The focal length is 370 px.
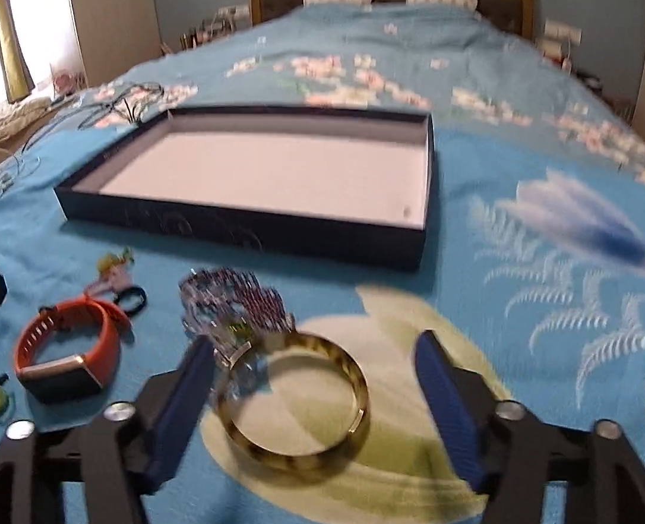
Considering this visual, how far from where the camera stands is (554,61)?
1.627 m

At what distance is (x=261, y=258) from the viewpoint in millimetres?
219

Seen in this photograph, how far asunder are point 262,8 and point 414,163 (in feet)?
7.719

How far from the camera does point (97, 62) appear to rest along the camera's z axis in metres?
1.904

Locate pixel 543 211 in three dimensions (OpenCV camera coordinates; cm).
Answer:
(17.0, -3.7, 24.2)

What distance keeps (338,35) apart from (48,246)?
4.091ft

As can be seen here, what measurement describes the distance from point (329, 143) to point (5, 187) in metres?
0.417

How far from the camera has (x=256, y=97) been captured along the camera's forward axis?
591mm

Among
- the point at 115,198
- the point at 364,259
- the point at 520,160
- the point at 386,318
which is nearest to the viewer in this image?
the point at 386,318

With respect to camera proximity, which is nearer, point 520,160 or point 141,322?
point 141,322

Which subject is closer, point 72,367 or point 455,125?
point 72,367

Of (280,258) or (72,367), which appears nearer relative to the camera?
(72,367)

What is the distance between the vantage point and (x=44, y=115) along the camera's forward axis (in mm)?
1659

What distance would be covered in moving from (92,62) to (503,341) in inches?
108.94

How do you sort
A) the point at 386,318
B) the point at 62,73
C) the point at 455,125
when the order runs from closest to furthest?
the point at 386,318 < the point at 455,125 < the point at 62,73

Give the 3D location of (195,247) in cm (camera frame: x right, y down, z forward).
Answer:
(-8.4, -0.9, 23.0)

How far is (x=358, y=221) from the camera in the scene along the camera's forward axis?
0.625 ft

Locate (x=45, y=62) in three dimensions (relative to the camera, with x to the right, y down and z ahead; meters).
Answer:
(-2.011, -1.438, 1.775)

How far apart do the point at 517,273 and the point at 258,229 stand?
0.159 metres

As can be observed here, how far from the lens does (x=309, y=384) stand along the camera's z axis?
0.156 m

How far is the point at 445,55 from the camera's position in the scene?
1.074 m

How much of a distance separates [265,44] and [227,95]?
2.291 ft

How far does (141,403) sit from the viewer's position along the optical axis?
0.076 m
